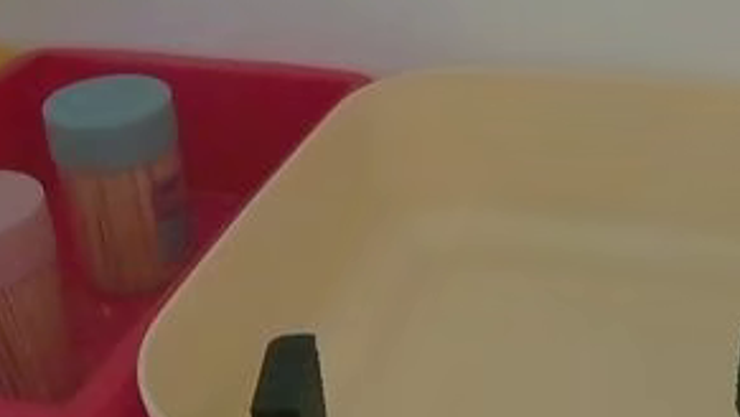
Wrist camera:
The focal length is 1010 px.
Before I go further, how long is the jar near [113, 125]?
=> about 8.9 cm
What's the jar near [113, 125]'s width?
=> about 4.6 cm
